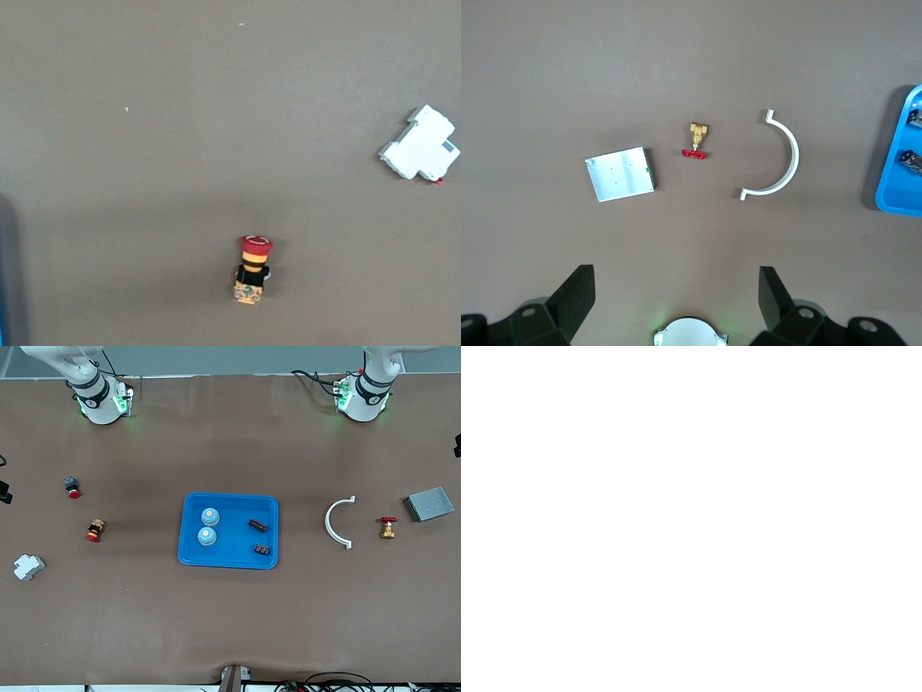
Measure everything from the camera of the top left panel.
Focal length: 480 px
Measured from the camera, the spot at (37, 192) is 60.7 cm away.
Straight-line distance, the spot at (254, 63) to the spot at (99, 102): 18.9 cm.
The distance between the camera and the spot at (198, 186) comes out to 58.3 cm.
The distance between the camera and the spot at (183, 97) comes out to 57.9 cm.
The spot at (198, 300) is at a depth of 59.0 cm.
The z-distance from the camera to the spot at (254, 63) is 56.7 cm.
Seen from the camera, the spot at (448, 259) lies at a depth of 55.1 cm.
